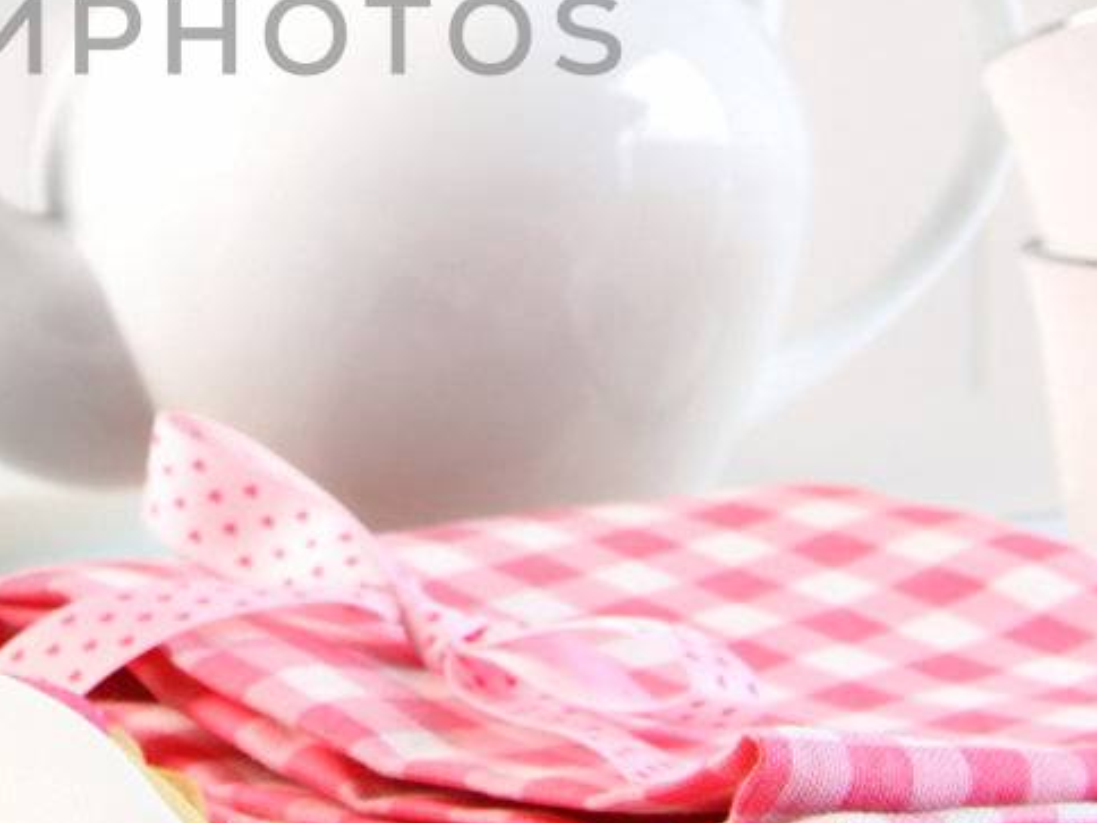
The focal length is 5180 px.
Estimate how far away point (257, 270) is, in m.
0.968
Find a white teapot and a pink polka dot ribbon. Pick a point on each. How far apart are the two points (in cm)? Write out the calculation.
White teapot: pixel (390, 187), depth ≈ 96.3 cm
Pink polka dot ribbon: pixel (366, 583), depth ≈ 79.1 cm
Gap across the image ≈ 5.7 cm
Depth gap = 96.3 - 79.1 = 17.2 cm
Straight-line distance = √(gap across the image² + depth gap²) = √(5.7² + 17.2²) = 18.1 cm
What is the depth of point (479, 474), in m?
0.983
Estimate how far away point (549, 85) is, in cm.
96.7
